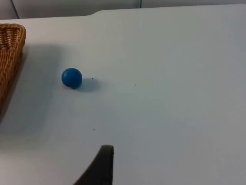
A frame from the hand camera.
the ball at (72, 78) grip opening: 4.3 cm
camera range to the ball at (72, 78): 49.0 cm
